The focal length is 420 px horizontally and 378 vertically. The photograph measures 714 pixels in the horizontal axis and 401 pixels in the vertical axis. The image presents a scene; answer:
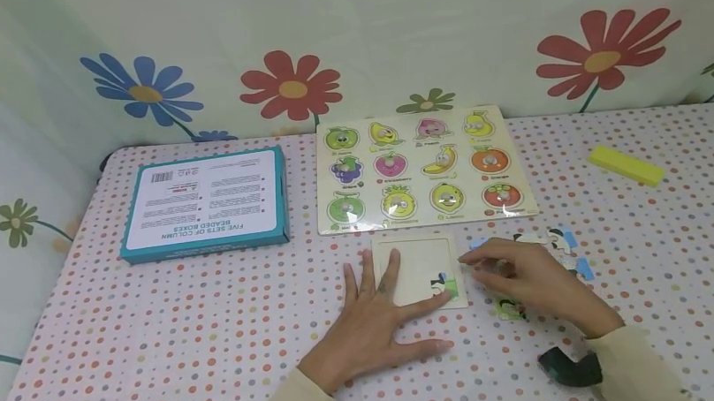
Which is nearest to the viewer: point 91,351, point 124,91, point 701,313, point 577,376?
point 577,376

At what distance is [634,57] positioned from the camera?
1.795 ft

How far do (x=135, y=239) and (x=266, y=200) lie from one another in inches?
7.36

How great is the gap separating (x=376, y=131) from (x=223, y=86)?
0.243 metres

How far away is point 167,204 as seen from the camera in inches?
23.89

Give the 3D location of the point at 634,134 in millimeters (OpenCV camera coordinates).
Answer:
(409, -108, 620)

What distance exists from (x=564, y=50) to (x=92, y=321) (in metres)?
0.740

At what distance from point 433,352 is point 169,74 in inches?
19.93

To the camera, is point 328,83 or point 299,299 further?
point 328,83

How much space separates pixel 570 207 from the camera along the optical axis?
22.26 inches

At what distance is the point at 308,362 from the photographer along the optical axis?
0.441 metres

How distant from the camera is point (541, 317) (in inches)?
19.35

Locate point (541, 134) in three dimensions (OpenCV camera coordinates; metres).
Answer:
(0.281, -0.112, 0.639)

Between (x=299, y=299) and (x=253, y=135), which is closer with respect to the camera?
(x=299, y=299)

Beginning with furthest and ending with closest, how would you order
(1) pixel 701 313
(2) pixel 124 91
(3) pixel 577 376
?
(2) pixel 124 91 → (1) pixel 701 313 → (3) pixel 577 376

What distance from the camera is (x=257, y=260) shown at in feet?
1.895

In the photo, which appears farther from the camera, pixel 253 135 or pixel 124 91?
pixel 253 135

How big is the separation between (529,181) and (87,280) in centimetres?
63.8

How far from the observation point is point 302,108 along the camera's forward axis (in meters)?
0.654

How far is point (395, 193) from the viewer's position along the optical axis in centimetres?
60.4

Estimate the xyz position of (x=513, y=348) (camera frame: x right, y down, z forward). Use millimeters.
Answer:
(174, 182, 479)

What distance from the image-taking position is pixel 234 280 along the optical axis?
0.567 meters

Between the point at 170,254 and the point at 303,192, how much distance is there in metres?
0.207
